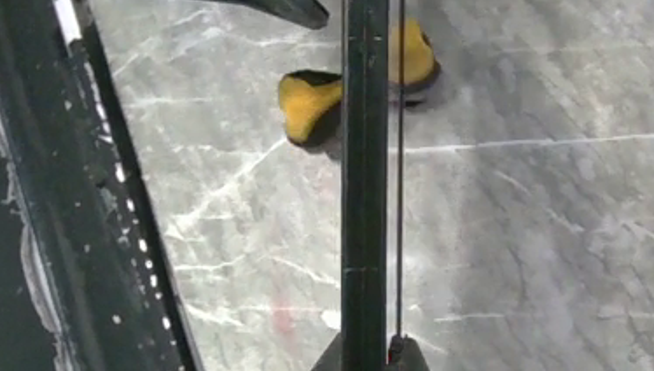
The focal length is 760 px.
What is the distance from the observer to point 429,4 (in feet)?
1.162

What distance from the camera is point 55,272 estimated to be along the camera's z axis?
417mm

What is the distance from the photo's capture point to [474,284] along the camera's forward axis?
12.99 inches

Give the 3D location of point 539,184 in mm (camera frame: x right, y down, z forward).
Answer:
(93, 0, 324)

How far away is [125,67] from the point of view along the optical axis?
417mm

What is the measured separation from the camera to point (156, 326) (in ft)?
1.278

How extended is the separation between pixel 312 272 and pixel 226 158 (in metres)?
0.073

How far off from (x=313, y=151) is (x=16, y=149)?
176mm

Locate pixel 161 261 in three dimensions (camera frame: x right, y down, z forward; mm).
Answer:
(-83, 40, 397)

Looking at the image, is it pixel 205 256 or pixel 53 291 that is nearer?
pixel 205 256

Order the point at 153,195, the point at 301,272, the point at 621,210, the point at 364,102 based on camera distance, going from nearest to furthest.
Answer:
1. the point at 364,102
2. the point at 621,210
3. the point at 301,272
4. the point at 153,195

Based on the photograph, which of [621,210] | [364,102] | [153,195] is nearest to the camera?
[364,102]

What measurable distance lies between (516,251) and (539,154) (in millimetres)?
43

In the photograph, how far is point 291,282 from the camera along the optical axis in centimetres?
36.5

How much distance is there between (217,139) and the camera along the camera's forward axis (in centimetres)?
39.0

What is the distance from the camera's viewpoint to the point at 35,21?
0.442 m

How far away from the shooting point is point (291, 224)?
1.208ft

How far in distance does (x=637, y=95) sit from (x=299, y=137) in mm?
147

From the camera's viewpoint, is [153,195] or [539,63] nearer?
[539,63]

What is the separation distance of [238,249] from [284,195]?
0.036m

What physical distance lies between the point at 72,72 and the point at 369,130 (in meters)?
0.362

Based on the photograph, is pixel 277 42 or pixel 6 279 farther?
pixel 6 279

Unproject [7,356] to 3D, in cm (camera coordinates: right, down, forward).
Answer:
(-17.0, 9.2, 41.8)
